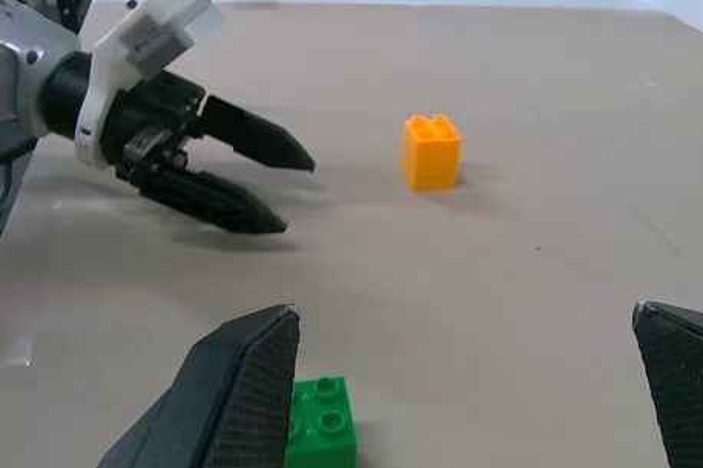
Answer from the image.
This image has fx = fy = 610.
Looking at the yellow-orange cube, how wide is it, in meters? Return JSON.

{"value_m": 0.037}

Give the depth of the yellow-orange cube relative to the camera. I need it in meters. Return JSON.

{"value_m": 0.393}

